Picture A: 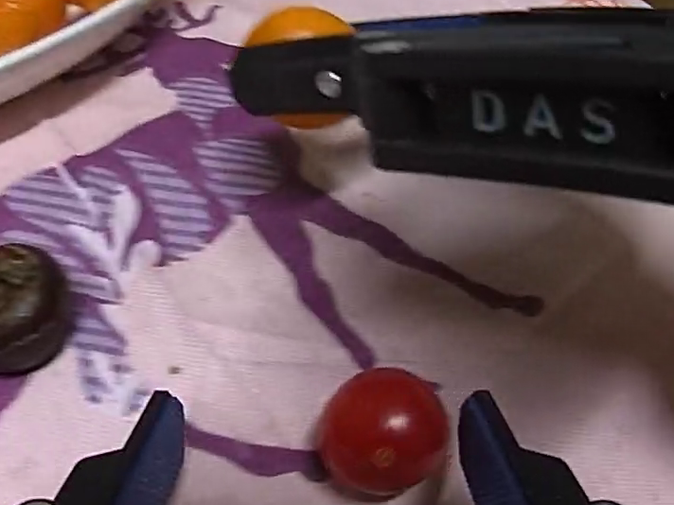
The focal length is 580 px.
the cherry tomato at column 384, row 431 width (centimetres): 3
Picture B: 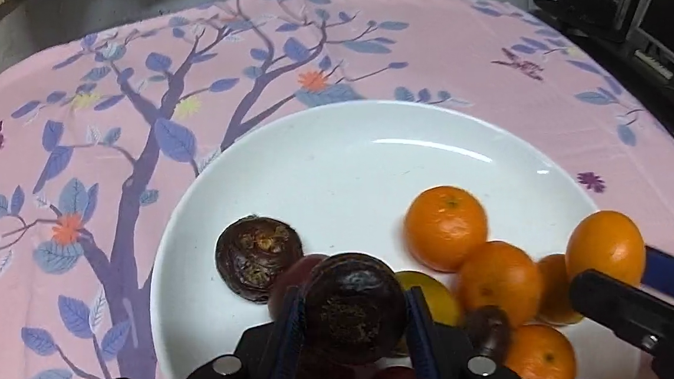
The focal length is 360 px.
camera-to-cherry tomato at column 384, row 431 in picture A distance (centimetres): 12
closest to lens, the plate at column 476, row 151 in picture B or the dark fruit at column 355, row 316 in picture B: dark fruit
